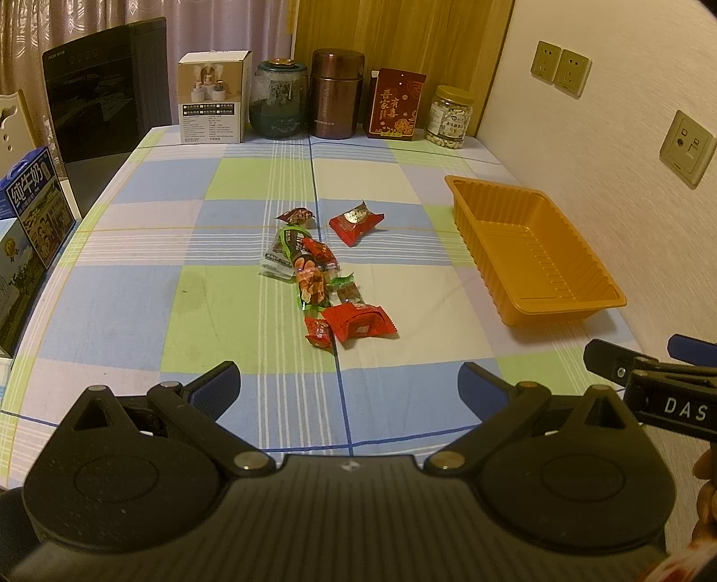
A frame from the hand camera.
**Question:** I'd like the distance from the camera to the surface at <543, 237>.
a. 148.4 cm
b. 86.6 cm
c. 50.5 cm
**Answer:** c.

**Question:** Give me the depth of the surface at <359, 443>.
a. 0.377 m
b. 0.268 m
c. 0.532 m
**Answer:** b.

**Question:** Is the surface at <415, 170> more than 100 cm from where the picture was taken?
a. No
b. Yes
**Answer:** a.

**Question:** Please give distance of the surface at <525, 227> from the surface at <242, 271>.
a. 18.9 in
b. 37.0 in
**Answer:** a.

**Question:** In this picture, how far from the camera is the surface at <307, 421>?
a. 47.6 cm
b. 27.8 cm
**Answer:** b.

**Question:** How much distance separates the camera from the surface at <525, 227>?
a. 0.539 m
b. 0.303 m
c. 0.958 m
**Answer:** a.

